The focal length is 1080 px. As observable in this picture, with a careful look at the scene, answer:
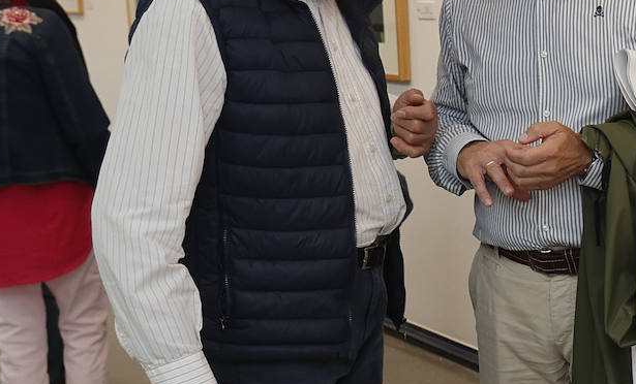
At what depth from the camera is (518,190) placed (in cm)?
206

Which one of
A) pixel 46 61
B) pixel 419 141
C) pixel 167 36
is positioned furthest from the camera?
pixel 46 61

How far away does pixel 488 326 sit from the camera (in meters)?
2.26

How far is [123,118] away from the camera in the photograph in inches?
72.1

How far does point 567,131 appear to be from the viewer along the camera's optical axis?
6.37ft

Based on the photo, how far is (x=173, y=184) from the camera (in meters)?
1.82

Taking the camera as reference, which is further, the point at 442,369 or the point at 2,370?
the point at 442,369

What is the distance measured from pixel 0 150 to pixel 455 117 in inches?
63.9

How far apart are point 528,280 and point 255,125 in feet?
2.14

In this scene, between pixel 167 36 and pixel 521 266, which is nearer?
pixel 167 36

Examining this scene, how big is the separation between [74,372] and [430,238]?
1.75 metres

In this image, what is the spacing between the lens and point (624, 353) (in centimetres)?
197

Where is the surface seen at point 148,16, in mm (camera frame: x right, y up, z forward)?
(-285, 299, 1859)

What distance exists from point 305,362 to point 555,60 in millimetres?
749

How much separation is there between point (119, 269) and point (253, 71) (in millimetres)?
405

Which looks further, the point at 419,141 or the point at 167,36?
the point at 419,141

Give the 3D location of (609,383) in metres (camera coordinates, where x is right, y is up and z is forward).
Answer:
(0.53, -0.35, 1.96)

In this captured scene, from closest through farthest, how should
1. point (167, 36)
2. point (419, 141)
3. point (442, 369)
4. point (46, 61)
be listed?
point (167, 36) → point (419, 141) → point (46, 61) → point (442, 369)

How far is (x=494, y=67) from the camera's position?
7.17ft

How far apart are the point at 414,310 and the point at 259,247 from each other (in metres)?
3.15

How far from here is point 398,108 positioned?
85.2 inches

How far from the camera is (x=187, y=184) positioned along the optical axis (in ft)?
6.02

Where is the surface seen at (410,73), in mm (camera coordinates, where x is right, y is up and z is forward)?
(409, 526, 4782)
